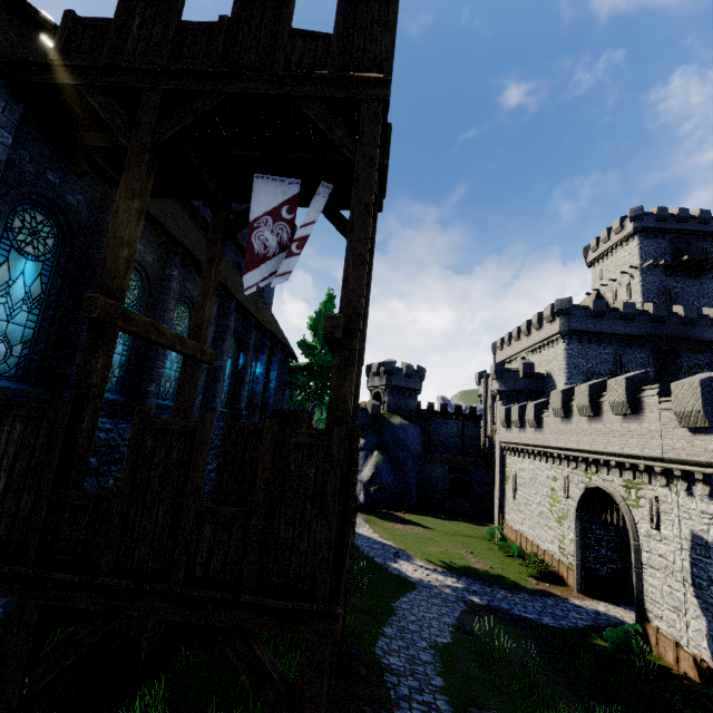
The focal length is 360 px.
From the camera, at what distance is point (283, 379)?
90.8 ft

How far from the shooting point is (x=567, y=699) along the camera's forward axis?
1173 centimetres

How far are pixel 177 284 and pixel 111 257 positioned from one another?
7.00m

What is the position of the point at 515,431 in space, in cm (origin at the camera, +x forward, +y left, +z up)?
(3170, -1412, -669)

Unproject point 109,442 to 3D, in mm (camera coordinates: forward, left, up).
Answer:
(9328, 6457, -2259)

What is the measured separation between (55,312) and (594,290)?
6091cm

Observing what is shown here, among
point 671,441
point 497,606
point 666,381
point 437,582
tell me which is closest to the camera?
point 671,441

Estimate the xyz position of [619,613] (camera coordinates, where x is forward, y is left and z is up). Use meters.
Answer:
(19.23, -14.22, -13.85)

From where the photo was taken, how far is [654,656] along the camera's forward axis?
50.4ft

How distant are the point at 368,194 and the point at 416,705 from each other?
36.2ft

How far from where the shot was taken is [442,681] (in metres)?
9.73

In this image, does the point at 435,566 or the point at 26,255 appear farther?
the point at 435,566

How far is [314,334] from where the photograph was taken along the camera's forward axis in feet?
97.7

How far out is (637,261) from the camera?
147 ft

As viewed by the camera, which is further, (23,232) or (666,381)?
(666,381)

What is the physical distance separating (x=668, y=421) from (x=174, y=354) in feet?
67.9

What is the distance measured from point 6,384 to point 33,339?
1185 millimetres

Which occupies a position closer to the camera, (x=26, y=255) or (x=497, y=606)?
(x=26, y=255)

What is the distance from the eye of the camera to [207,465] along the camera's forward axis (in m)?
15.0

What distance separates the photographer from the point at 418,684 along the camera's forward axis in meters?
9.28

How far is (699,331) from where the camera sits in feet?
120

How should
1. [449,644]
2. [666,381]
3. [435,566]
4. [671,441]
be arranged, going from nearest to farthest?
[449,644], [671,441], [435,566], [666,381]

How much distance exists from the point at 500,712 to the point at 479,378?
142ft
